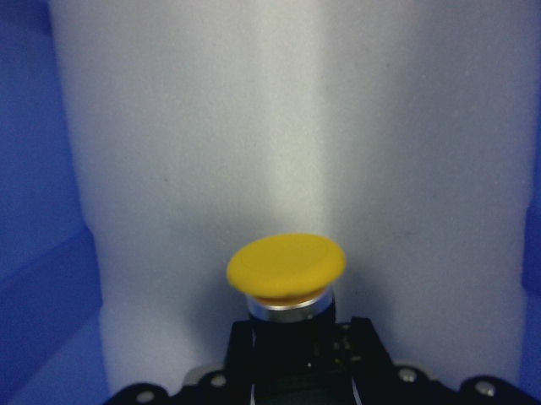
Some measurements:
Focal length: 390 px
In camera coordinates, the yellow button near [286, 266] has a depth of 14 centimeters.
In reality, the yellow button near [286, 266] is 4 centimeters wide.
